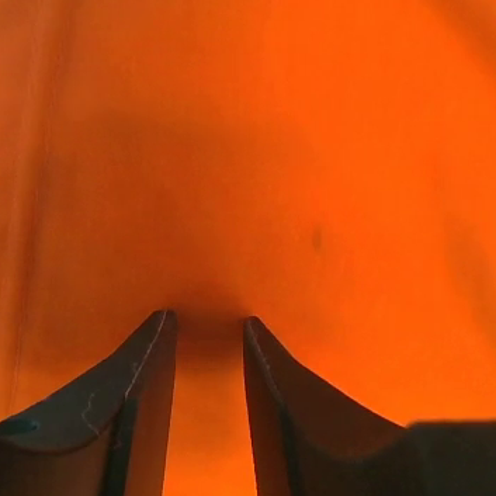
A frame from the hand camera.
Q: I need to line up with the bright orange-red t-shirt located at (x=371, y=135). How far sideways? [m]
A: Around 0.040 metres to the right.
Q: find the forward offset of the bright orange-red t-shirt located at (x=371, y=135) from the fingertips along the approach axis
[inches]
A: Close to 1.1 inches.
